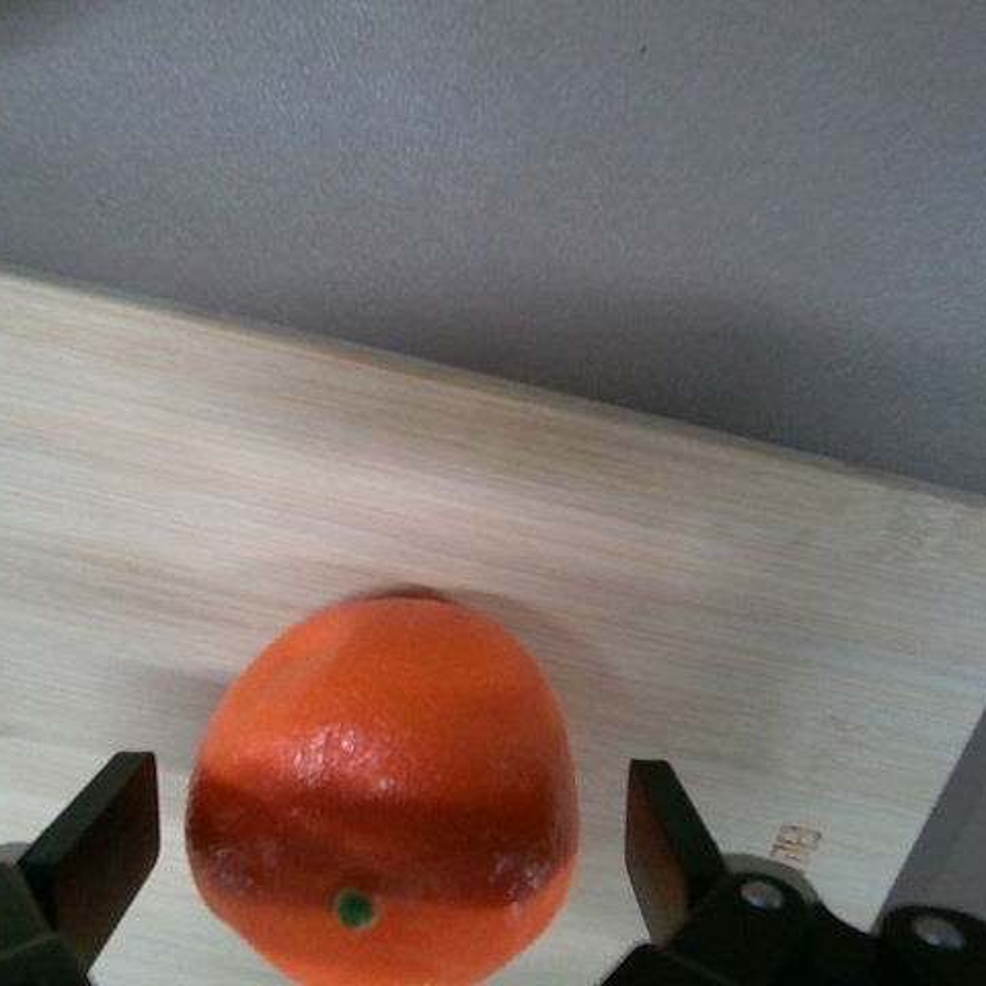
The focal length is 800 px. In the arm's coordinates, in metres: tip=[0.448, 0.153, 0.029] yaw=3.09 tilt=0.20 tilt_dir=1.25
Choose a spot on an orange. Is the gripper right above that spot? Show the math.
Orange: at (385, 802)
Where the gripper would land: (394, 802)
Error right in the picture ≈ 0.002 m
Error up in the picture ≈ 0.021 m
Picture right, in the arm's axes = (cos(yaw), sin(yaw)) = (cos(3.09), sin(3.09)) = (-0.999, 0.052)
Picture up, in the arm's axes = (-sin(yaw), cos(yaw)) = (-0.052, -0.999)
Move = error right · picture right + error up · picture up = 0.002 · (-0.999, 0.052) + 0.021 · (-0.052, -0.999) = (-0.003, -0.021) m
Goal = tip + move = (0.448, 0.153) + (-0.003, -0.021) = (0.445, 0.132) m
Length of the move = √((-0.003)² + (-0.021)²) = 0.021 m
Lined up (within 0.02 m)? 0.021 ≥ 0.02, so no
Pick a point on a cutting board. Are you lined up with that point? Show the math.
Cutting board: at (97, 494)
Where the gripper would land: (394, 802)
Error right in the picture ≈ -0.065 m
Error up in the picture ≈ 0.060 m
Picture right, in the arm's axes = (cos(yaw), sin(yaw)) = (cos(3.09), sin(3.09)) = (-0.999, 0.052)
Picture up, in the arm's axes = (-sin(yaw), cos(yaw)) = (-0.052, -0.999)
Move = error right · picture right + error up · picture up = -0.065 · (-0.999, 0.052) + 0.060 · (-0.052, -0.999) = (0.062, -0.063) m
Goal = tip + move = (0.448, 0.153) + (0.062, -0.063) = (0.510, 0.090) m
Length of the move = √(0.062² + (-0.063)²) = 0.088 m
Lined up (within 0.02 m)? 0.088 ≥ 0.02, so no
